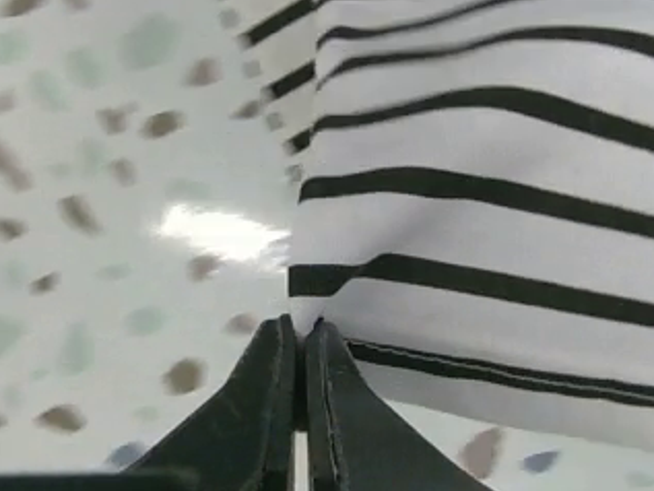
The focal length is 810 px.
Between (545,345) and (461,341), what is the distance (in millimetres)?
25

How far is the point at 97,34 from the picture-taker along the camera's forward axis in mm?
278

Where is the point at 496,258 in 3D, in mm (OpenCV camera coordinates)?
(48, 4, 233)

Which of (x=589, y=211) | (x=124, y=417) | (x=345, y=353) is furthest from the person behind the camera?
(x=124, y=417)

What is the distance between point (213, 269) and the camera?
284 millimetres

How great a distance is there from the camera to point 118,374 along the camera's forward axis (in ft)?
0.990

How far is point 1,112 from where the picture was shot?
29.3 centimetres

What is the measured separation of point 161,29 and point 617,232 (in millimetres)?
159

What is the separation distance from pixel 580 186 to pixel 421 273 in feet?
0.165

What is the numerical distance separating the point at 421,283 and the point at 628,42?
86 mm

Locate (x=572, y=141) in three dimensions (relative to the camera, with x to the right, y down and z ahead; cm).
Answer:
(6.8, -2.9, 22.5)

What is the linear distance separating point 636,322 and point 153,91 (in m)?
0.171

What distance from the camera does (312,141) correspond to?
24.4cm

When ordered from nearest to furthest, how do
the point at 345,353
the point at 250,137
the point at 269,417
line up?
1. the point at 269,417
2. the point at 345,353
3. the point at 250,137

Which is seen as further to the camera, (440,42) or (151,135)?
(151,135)

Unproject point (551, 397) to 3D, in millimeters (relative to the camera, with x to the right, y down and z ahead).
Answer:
(66, 45, 242)

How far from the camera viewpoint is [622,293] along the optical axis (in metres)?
0.232

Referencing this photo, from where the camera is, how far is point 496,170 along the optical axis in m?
0.229

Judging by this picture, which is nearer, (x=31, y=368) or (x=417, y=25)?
(x=417, y=25)

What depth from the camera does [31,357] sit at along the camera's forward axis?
310 millimetres

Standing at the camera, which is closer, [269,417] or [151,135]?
[269,417]

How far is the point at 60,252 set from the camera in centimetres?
29.8

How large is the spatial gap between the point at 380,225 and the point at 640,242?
7.3 centimetres
